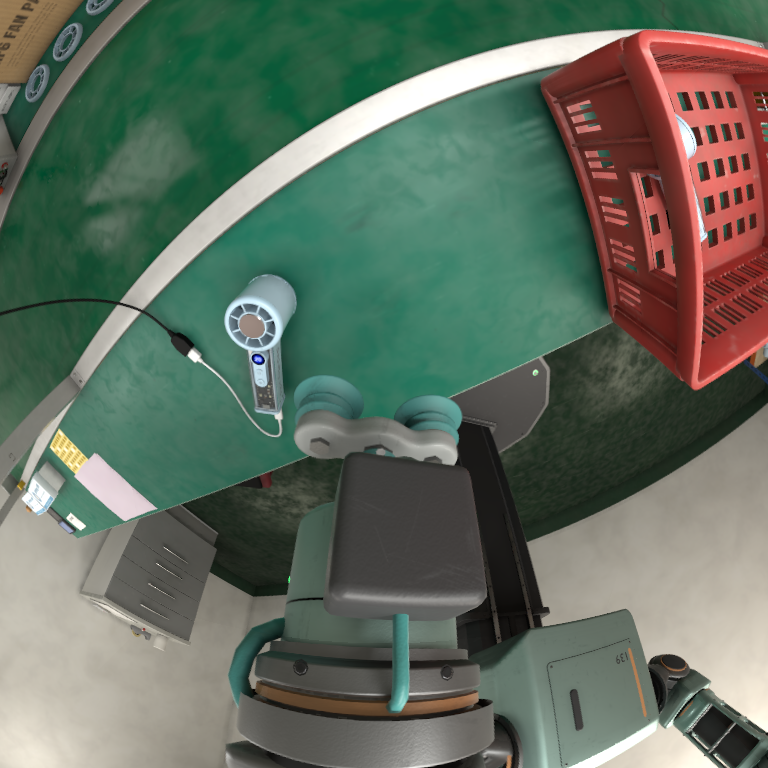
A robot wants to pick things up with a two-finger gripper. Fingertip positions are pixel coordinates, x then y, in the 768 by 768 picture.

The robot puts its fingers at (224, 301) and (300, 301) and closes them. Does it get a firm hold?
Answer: Yes

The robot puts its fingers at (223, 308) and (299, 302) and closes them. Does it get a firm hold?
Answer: Yes

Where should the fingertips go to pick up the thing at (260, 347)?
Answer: [[233, 287], [290, 338]]

